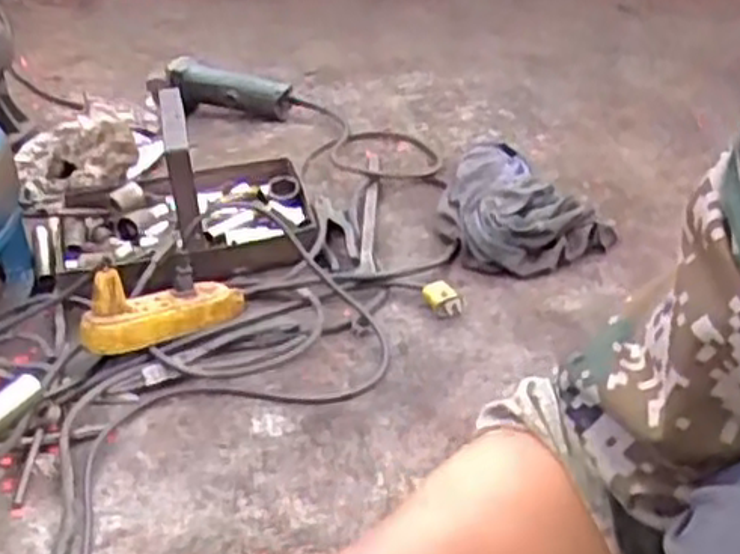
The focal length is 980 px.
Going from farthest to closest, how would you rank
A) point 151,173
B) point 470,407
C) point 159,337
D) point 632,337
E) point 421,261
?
point 151,173 → point 421,261 → point 159,337 → point 470,407 → point 632,337

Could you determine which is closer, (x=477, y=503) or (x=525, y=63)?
(x=477, y=503)

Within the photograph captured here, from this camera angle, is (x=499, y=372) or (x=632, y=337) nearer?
(x=632, y=337)

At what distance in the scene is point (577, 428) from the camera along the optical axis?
0.409 meters

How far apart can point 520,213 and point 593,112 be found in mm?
282

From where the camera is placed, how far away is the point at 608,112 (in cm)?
134.9

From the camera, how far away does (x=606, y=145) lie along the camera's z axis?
4.225 ft

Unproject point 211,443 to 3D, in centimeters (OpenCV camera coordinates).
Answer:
(-14.9, 15.7, 91.5)

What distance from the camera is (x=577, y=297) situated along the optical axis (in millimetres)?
1071

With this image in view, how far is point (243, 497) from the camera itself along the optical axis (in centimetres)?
86.2

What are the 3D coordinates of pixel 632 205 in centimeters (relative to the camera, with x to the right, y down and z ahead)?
(30.9, -8.5, 116.5)

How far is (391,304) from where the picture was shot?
1072 millimetres

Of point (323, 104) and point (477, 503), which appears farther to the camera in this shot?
point (323, 104)

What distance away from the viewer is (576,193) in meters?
1.184

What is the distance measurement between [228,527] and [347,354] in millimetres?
248

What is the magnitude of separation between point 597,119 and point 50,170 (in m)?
0.769

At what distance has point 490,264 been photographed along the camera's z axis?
3.560 feet

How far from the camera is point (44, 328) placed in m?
1.084

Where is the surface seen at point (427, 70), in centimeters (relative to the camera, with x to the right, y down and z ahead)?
(8.8, -32.0, 151.1)

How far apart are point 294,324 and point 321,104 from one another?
548 mm

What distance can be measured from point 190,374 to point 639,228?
533 mm

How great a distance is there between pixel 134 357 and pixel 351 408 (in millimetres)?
241

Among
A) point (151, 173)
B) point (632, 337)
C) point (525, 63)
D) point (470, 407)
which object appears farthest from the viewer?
point (525, 63)
